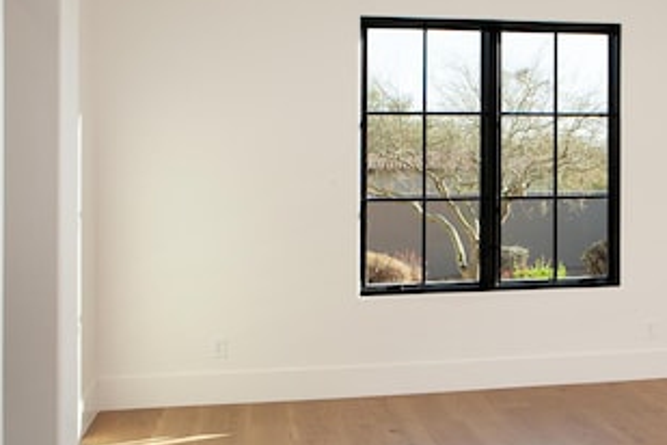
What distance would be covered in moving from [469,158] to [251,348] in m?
1.65

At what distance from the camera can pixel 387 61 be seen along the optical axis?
5.11 meters

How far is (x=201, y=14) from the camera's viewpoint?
4.93 metres

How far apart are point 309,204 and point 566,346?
175 centimetres

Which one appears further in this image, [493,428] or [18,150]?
[493,428]

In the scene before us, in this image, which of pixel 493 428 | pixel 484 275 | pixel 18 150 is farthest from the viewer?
pixel 484 275

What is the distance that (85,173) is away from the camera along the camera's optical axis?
182 inches

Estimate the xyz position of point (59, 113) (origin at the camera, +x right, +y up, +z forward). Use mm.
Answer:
(-885, 362, 3023)

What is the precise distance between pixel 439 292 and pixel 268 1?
75.6 inches

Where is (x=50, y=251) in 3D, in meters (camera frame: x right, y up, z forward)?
(-0.90, -0.09, 3.04)

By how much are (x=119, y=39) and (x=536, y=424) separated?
9.86 feet

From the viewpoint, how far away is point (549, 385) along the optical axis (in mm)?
5141

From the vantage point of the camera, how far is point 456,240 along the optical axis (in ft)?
17.1

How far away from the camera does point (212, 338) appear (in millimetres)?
5027

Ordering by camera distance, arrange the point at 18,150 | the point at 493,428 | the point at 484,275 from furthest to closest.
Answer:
the point at 484,275
the point at 493,428
the point at 18,150

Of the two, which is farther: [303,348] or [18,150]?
[303,348]

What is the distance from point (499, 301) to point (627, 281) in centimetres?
82

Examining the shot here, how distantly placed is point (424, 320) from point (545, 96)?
5.03ft

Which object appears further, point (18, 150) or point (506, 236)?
point (506, 236)

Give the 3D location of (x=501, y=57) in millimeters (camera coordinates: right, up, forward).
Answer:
(1007, 990, 5148)

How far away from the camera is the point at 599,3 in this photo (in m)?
5.11

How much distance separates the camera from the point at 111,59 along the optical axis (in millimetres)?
4933

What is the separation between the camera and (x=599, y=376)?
519cm
